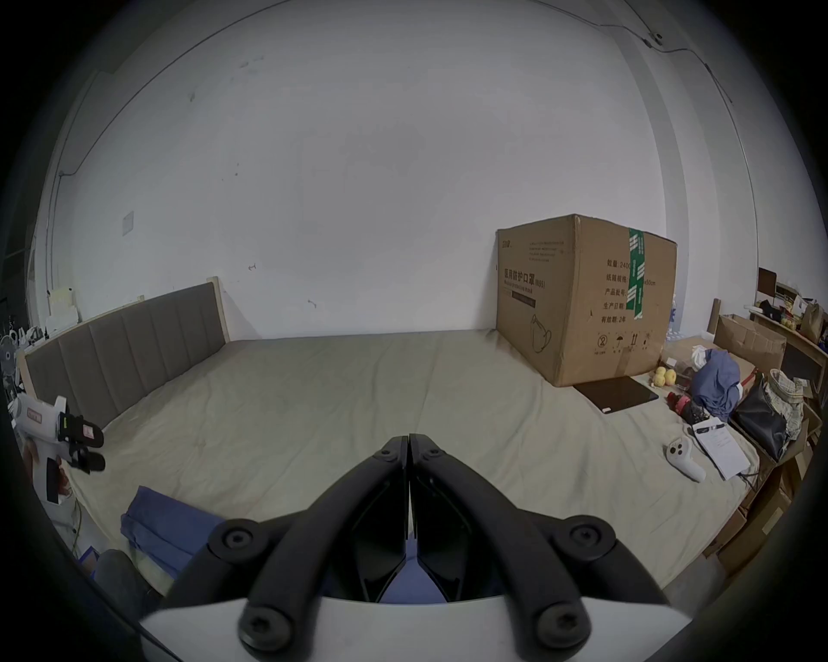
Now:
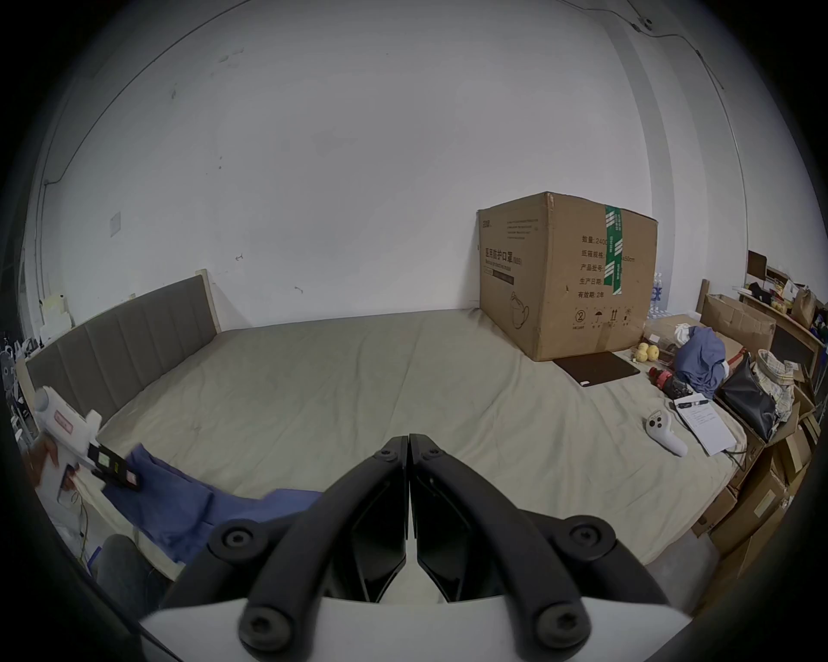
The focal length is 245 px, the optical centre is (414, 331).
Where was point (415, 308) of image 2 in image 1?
[430, 328]
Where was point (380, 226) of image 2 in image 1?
[398, 242]
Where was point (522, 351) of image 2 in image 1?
[542, 375]
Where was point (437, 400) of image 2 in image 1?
[459, 427]
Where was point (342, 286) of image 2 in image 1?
[357, 302]
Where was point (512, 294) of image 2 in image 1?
[533, 317]
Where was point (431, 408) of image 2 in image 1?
[453, 436]
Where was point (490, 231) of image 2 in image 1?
[510, 251]
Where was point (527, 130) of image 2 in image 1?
[546, 149]
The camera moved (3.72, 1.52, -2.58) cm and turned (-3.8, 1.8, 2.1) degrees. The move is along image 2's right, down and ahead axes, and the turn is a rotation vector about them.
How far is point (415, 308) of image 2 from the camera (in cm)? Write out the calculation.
In image 1: (430, 328)
Lens distortion: small
Without the rotation = (430, 328) rotated by (3.8, -1.8, -2.1) degrees = (422, 311)
Parallax in x = 422 - 415 = 7 px, too small to triangulate
Estimated depth ≈ 123.9 cm
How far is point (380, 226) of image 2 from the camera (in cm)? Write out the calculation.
In image 1: (398, 242)
Lens distortion: small
Without the rotation = (398, 242) rotated by (3.8, -1.8, -2.1) degrees = (386, 224)
Parallax in x = 386 - 380 = 6 px, too small to triangulate
Estimated depth ≈ 107.8 cm
